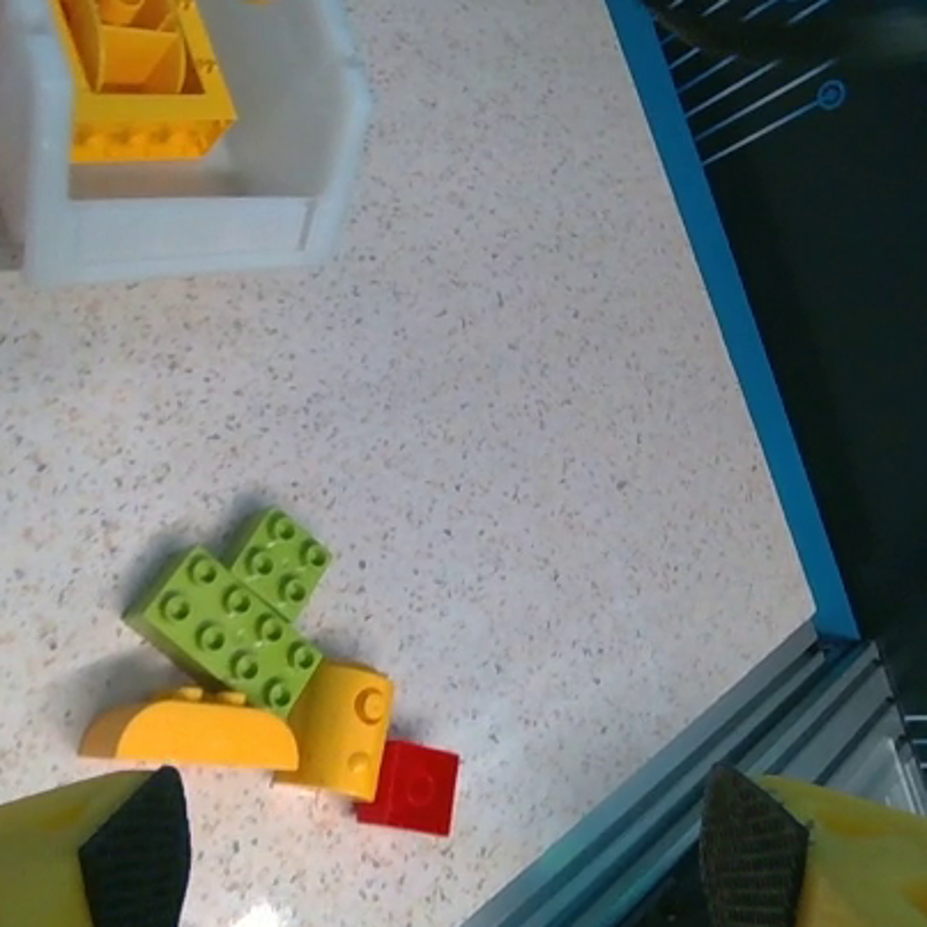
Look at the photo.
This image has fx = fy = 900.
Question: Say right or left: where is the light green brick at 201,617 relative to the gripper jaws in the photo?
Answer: left

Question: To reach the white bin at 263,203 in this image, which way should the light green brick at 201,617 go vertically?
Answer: up

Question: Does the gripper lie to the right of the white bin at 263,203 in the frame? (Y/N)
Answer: Y

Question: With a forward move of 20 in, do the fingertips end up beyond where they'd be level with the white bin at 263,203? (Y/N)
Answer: Y

